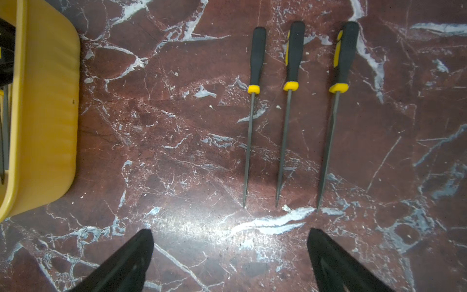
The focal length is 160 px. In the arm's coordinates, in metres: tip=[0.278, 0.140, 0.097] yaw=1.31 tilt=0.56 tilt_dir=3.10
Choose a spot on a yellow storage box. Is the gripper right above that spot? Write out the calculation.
Yellow storage box: at (44, 91)
Spot straight below the gripper: (240, 200)
Error right in the picture ≈ -0.199 m
Error up in the picture ≈ 0.104 m
Picture right, in the arm's axes = (cos(yaw), sin(yaw)) = (cos(1.31), sin(1.31)) = (0.258, 0.966)
Picture up, in the arm's axes = (-sin(yaw), cos(yaw)) = (-0.966, 0.258)
Move = error right × picture right + error up × picture up = -0.199 × (0.258, 0.966) + 0.104 × (-0.966, 0.258) = (-0.152, -0.165) m
Target = tip + move = (0.278, 0.140) + (-0.152, -0.165) = (0.126, -0.025) m
Length of the move = √((-0.152)² + (-0.165)²) = 0.224 m
Lined up (within 0.02 m)? 0.224 ≥ 0.02, so no
